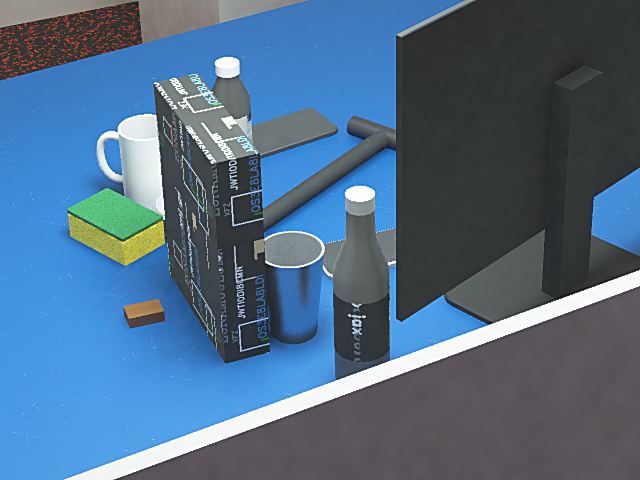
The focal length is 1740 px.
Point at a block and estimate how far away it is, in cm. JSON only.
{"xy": [144, 313], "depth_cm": 198.3}
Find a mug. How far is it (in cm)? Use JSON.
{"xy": [136, 159], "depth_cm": 214.7}
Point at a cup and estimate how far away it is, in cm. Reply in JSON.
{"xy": [293, 284], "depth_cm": 189.6}
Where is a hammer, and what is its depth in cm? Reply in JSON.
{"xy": [334, 170], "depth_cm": 222.3}
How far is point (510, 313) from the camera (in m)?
1.97
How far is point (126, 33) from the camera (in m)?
4.65
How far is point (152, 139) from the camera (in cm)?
213.3
